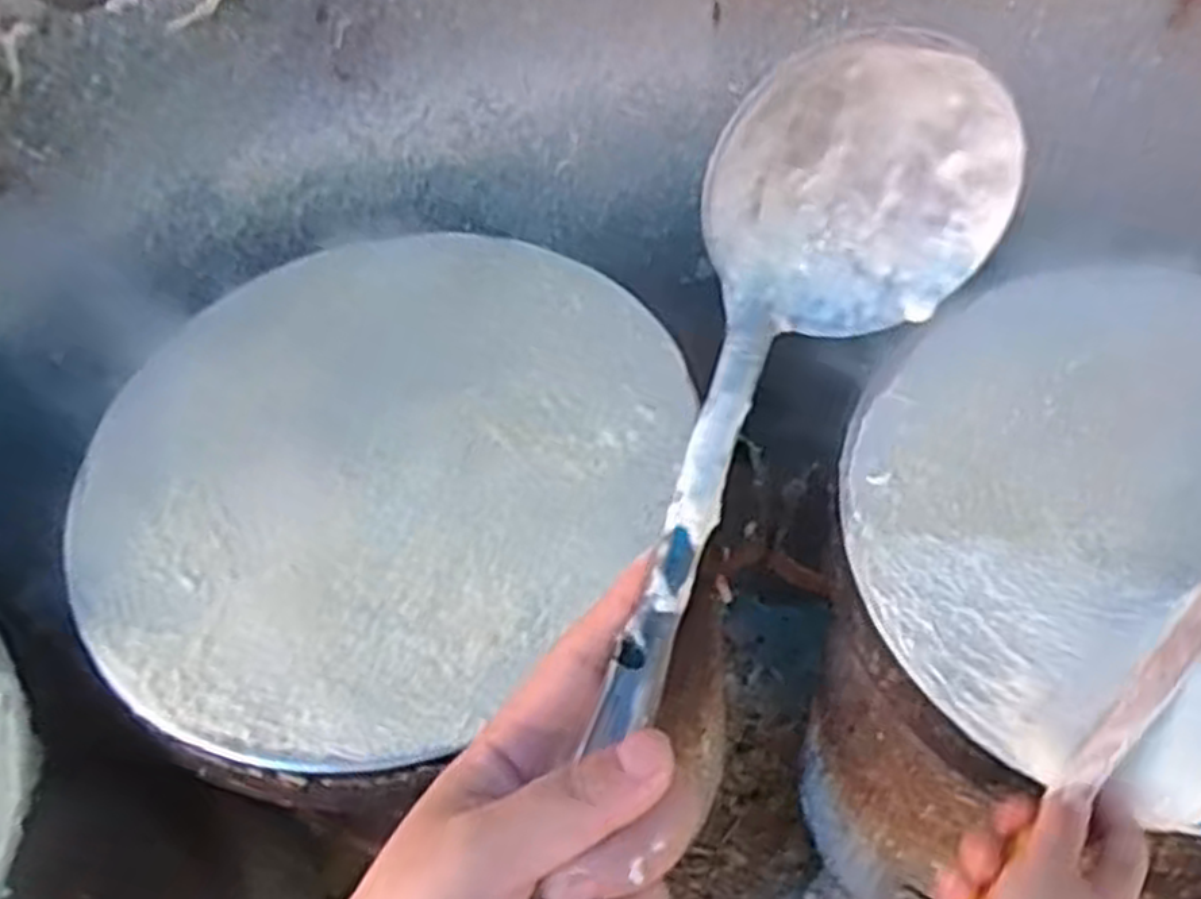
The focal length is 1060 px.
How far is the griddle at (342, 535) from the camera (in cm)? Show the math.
Opposite edges: (68, 504), (668, 504)
Actual size ≈ 36.2 cm
Size in pixels = 668 - 68 = 600 px
Distance = focal length * actual size / size in pixels = 1060 * 36.2 / 600 = 64.0 cm
